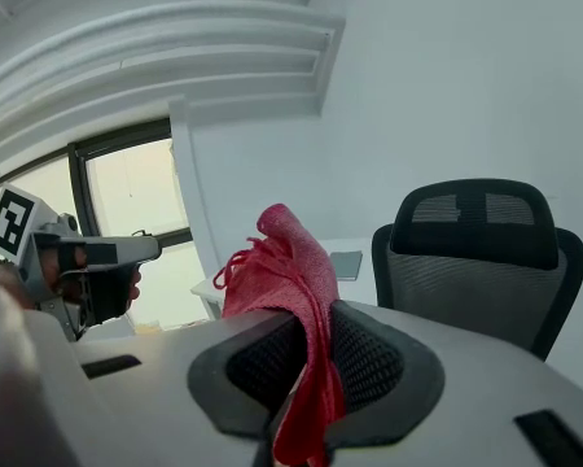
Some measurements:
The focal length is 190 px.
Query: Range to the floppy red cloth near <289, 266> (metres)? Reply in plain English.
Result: The estimated depth of the floppy red cloth near <289, 266> from the camera is 0.11 m.
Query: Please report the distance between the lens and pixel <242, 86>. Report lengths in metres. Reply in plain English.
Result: The depth of pixel <242, 86> is 1.12 m.
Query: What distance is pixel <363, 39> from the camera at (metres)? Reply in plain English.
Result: The range from the camera to pixel <363, 39> is 0.66 m.
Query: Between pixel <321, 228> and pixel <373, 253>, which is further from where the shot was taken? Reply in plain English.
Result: Ranking pixel <373, 253> and pixel <321, 228> by depth, the farther comes out as pixel <321, 228>.
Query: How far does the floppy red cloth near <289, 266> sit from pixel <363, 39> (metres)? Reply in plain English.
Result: In the real scene, pixel <363, 39> and the floppy red cloth near <289, 266> are separated by 1.18 m, point to point.
